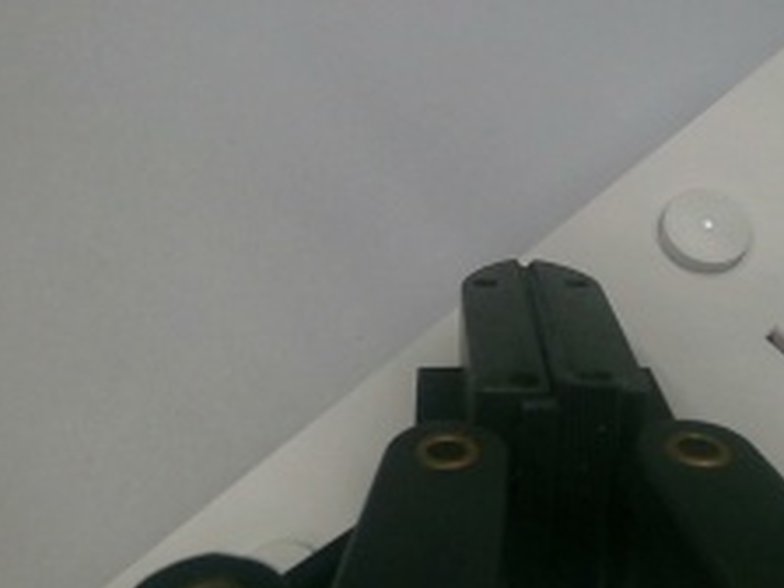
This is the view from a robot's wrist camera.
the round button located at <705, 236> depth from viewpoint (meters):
0.120
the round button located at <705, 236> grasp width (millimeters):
15
